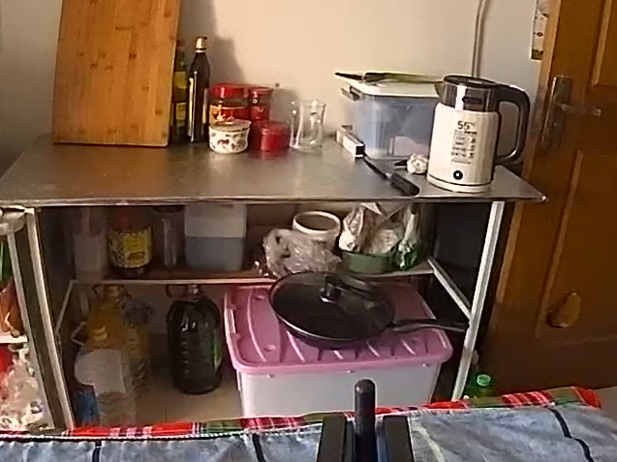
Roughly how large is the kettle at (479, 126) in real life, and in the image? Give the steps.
True span ≈ 23.8 cm
Endpoints: (474, 189), (484, 79)
Apparent span = √((484 - 474)² + (189 - 79)²) = 110 px
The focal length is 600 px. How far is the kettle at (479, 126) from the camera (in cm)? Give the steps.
Distance = focal length × true span / apparent span = 600 × 23.8 / 110 = 129.8 cm
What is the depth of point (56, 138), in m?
1.321
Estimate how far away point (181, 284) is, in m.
1.567
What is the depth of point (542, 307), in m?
1.636
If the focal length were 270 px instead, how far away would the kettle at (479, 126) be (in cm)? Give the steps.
Distance = focal length × true span / apparent span = 270 × 23.8 / 110 = 58.4 cm
